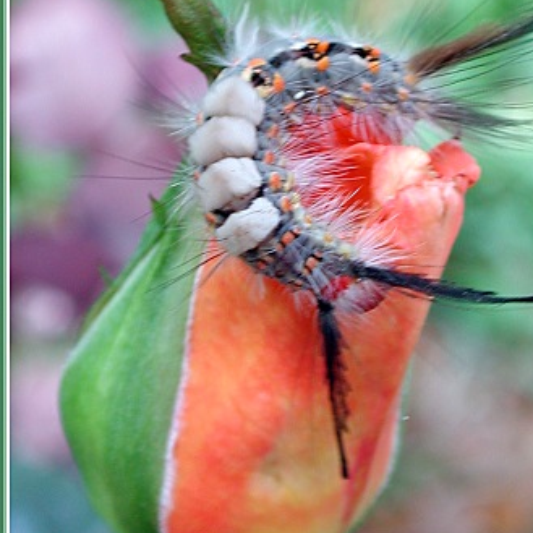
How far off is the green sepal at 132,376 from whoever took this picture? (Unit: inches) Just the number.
3.9

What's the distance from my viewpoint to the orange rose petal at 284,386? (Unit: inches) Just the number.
3.9

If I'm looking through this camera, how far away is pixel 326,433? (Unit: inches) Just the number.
4.0

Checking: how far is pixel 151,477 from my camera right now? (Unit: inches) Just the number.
3.9

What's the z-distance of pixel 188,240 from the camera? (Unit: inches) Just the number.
3.8

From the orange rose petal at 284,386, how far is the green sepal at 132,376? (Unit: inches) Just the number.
0.3

